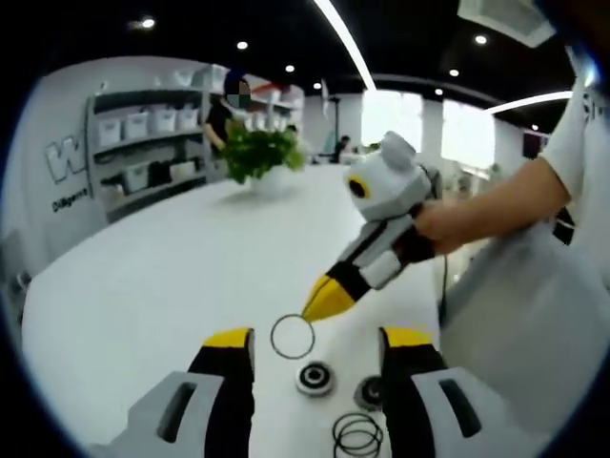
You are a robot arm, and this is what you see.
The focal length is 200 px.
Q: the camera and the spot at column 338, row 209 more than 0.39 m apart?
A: yes
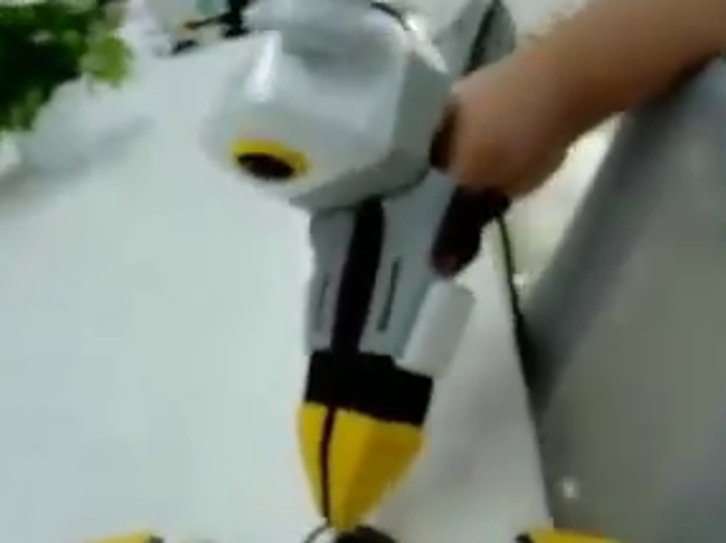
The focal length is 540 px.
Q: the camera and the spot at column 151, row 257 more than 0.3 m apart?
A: yes
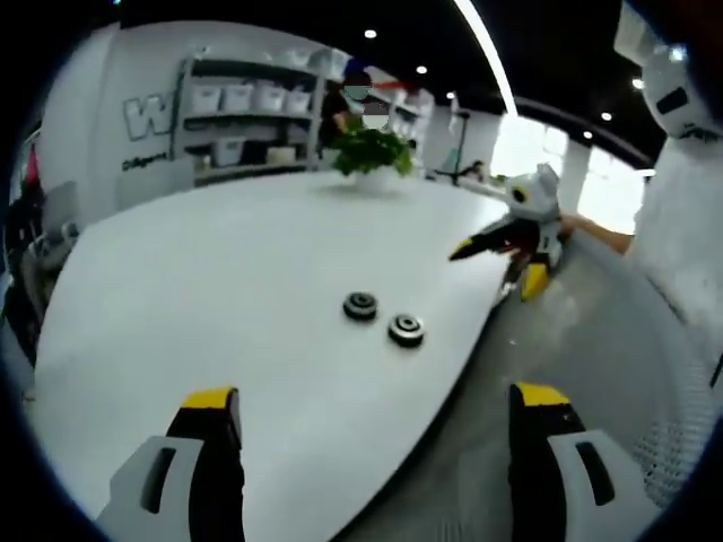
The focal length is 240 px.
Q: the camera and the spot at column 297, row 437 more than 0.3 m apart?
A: no
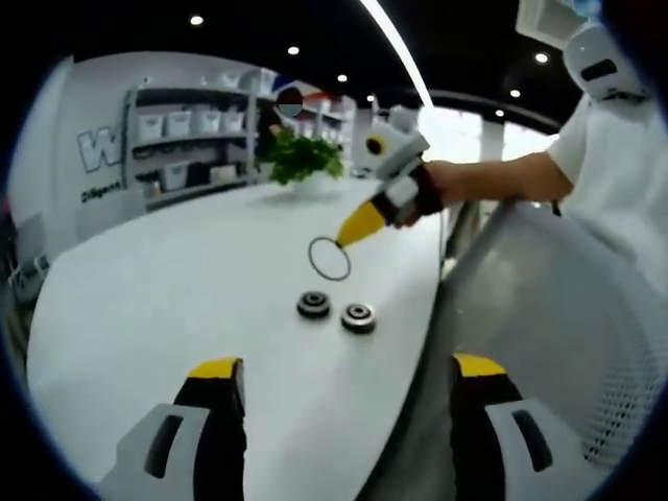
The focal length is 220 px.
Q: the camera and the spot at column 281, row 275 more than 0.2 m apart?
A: yes
